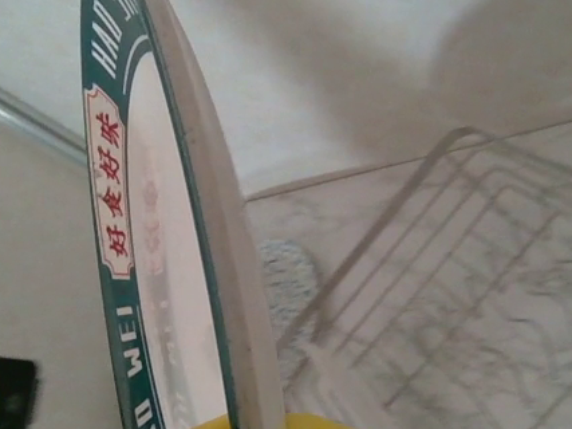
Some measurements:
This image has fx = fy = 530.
(1) From the camera's point of view, is the spot at pixel (281, 184) or the plate at (176, 231) farther away?
Solution: the spot at pixel (281, 184)
(2) Is the spot at pixel (178, 69) further away from the camera than the spot at pixel (449, 263)?
Solution: nope
(3) Measure the spot at pixel (178, 69) to the plate at (176, 231), straight line. Report lengths in mm.
Solution: approx. 105 mm
(4) How far off is the spot at pixel (492, 211) from whoever took this picture in mm?
Solution: approx. 550 mm
(5) Work out how far the spot at pixel (359, 75) is from the camera's viewpoint. Report lengths in mm.
Solution: approx. 549 mm
(6) The spot at pixel (504, 86) from the spot at pixel (281, 184), distance in mm?
Solution: approx. 371 mm
